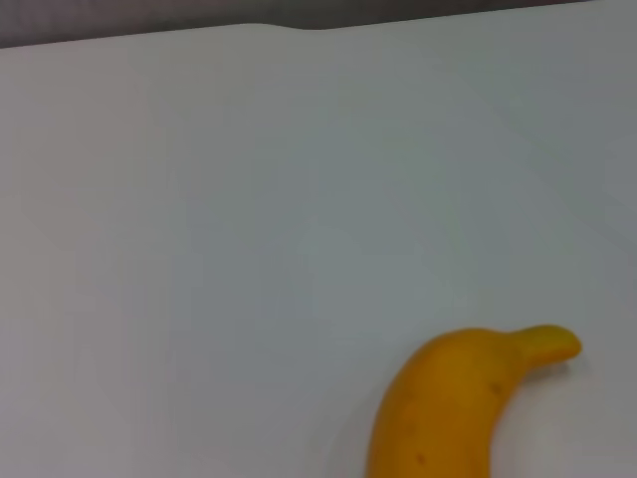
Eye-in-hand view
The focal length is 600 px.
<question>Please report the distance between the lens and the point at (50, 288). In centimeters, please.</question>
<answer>approximately 29.2 cm</answer>
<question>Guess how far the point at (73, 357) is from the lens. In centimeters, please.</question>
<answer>approximately 27.2 cm</answer>
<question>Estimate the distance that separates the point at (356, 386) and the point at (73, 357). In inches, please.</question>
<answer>approximately 5.0 in</answer>
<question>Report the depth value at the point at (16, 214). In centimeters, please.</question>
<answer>approximately 31.6 cm</answer>
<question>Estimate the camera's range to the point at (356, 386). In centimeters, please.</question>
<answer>approximately 26.5 cm</answer>
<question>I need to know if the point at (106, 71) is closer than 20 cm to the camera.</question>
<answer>nope</answer>
